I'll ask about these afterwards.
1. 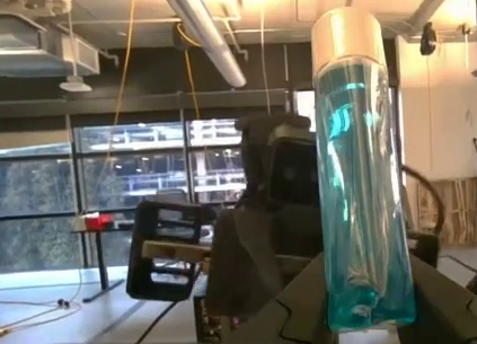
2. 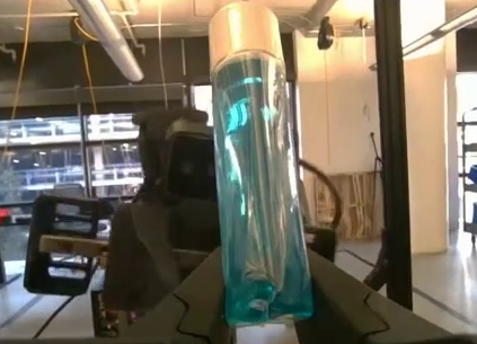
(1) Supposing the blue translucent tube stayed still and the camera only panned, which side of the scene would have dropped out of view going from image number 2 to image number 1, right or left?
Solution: right
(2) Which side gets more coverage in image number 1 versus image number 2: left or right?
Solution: left
